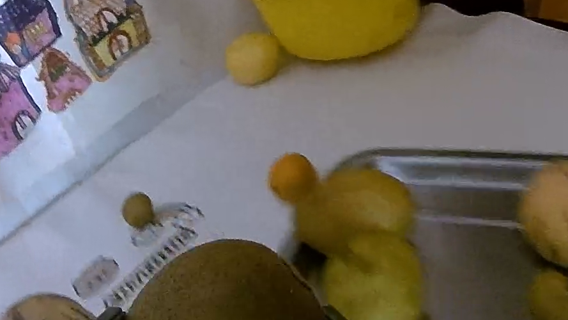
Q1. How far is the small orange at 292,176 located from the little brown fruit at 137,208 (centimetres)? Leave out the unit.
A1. 12.8

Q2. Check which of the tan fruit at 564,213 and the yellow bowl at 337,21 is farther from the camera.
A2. yellow bowl

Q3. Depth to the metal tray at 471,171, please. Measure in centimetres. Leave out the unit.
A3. 28.8

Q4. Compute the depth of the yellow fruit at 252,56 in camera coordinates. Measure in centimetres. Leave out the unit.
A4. 49.3

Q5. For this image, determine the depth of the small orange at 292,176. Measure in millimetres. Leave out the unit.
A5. 333

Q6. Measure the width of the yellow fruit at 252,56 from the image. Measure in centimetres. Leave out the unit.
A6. 6.3

